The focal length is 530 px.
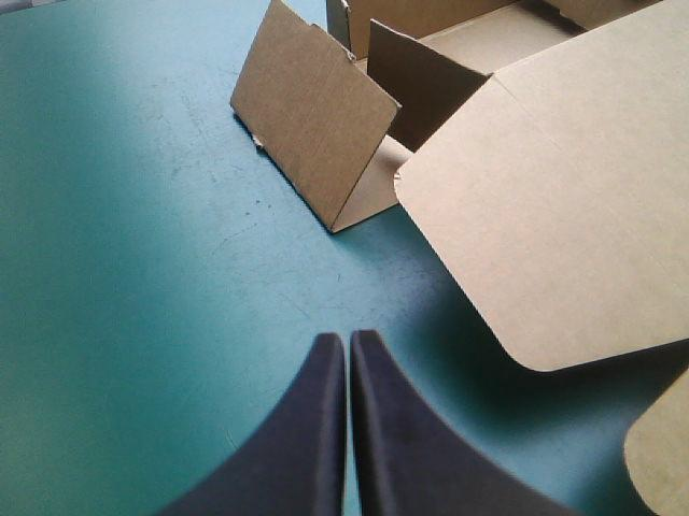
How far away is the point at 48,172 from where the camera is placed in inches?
17.04

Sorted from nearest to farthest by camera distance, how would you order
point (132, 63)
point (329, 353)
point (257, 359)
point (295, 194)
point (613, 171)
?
point (329, 353)
point (613, 171)
point (257, 359)
point (295, 194)
point (132, 63)

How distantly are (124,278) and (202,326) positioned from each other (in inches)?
2.79

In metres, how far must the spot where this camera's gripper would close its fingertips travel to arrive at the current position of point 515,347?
0.133

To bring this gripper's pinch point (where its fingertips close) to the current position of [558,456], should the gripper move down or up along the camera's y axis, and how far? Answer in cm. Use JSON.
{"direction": "down", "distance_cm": 8.1}

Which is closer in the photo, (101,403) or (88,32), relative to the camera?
(101,403)

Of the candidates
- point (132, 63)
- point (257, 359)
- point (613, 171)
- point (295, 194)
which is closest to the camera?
point (613, 171)

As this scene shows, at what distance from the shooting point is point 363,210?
1.266 feet

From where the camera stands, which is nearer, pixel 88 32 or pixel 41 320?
pixel 41 320

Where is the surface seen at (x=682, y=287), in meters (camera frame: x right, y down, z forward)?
(0.138, 0.023, 0.217)

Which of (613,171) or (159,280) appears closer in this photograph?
(613,171)

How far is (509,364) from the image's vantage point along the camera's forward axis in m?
0.301

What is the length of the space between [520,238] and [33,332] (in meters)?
0.291

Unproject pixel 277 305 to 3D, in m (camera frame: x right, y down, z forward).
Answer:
(-0.040, 0.047, 0.335)

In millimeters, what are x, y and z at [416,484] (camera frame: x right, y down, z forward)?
(9, 30, 64)

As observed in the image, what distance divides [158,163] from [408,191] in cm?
24.4

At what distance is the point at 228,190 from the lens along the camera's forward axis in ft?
1.340

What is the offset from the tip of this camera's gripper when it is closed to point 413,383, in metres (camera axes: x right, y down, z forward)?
(0.039, 0.053, 0.176)

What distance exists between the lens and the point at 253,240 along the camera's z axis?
37.3 centimetres

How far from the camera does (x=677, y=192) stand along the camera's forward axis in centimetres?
23.2

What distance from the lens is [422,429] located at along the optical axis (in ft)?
0.255

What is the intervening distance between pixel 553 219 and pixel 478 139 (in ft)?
0.185

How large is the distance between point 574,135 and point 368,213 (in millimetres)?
161

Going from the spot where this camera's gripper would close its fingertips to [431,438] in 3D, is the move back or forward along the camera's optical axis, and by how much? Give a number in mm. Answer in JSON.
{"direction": "back", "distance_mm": 45}

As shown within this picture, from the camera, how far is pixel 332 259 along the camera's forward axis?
1.174 feet

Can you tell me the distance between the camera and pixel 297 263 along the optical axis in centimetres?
35.7

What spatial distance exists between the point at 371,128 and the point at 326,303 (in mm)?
117
